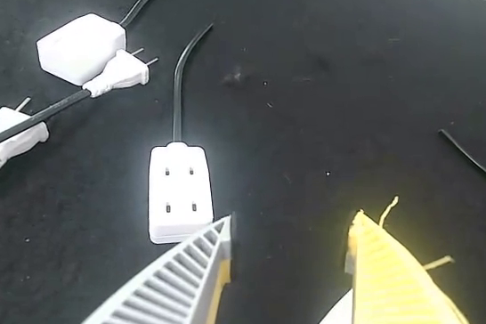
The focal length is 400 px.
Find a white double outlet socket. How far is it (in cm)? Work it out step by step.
Location: (178, 191)
Endpoints: (149, 194), (211, 191)
Size in the image = √((211 - 149)² + (194 - 191)²) = 62 px
Physical size ≈ 3.0 cm
Depth = focal length × physical size / size in the image = 400 × 3.0 / 62 = 19.4 cm
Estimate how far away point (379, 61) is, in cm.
33.7
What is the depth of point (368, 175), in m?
0.27
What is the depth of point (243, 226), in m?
0.22
